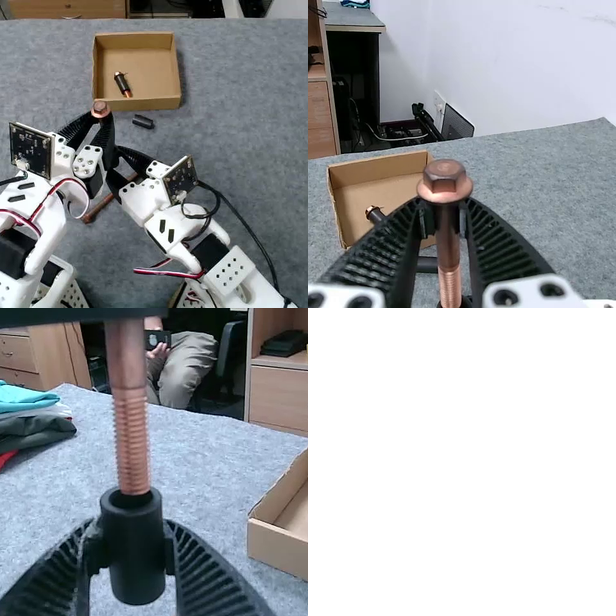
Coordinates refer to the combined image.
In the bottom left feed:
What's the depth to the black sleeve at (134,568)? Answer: approx. 12.0 centimeters
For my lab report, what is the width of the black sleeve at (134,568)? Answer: approx. 2.0 centimeters
